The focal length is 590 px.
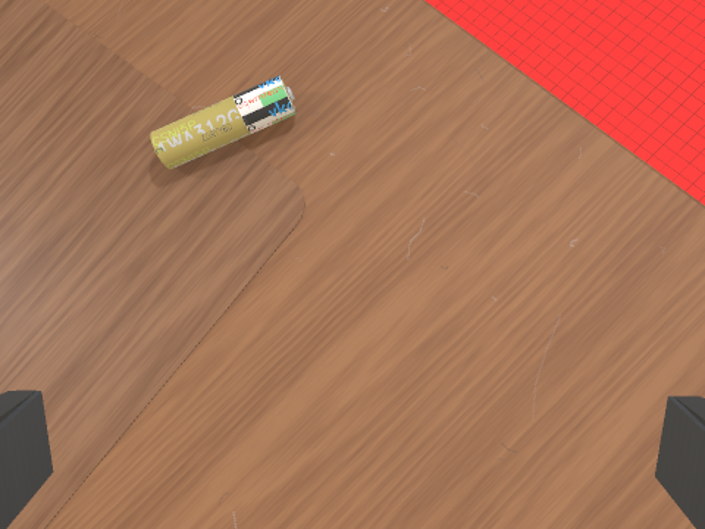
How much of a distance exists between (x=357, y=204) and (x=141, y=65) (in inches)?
4.26

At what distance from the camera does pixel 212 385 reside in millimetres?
191

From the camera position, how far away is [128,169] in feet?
0.720

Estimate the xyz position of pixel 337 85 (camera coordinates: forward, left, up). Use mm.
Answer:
(215, 6, 65)

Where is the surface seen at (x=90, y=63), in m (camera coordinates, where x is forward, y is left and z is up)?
(0.237, 0.105, 0.080)

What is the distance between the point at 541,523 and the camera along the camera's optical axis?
0.533 feet

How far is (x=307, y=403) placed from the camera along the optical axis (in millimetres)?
184

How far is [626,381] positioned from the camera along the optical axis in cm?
16.9

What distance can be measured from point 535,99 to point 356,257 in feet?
0.269

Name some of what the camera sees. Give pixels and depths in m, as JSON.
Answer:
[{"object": "battery", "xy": [223, 122], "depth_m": 0.203}]

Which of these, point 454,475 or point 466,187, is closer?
point 454,475

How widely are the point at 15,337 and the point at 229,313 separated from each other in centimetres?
7.8

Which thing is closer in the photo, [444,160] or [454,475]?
[454,475]

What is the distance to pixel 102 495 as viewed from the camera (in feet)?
0.613

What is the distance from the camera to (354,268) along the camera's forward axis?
0.194 metres

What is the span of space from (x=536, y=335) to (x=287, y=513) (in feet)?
0.301

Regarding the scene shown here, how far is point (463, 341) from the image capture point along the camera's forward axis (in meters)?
0.181
